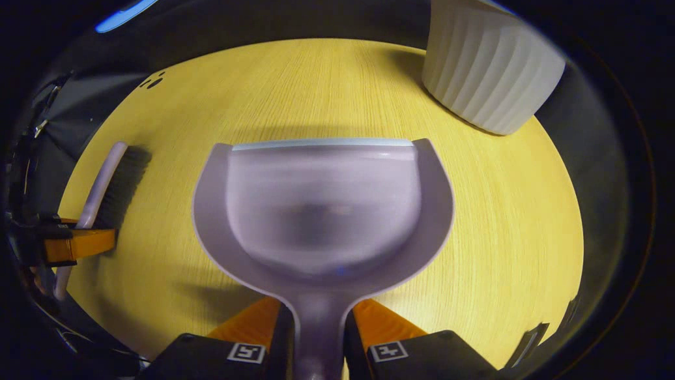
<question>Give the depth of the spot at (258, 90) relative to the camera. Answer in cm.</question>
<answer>23.2</answer>
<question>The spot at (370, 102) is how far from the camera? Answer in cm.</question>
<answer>22.5</answer>
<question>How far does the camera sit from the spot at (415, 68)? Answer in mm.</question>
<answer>280</answer>
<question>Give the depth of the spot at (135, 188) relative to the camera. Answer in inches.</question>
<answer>6.7</answer>
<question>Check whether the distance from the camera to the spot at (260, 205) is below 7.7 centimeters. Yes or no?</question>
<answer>no</answer>
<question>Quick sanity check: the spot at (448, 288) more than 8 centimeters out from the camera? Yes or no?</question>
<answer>yes</answer>
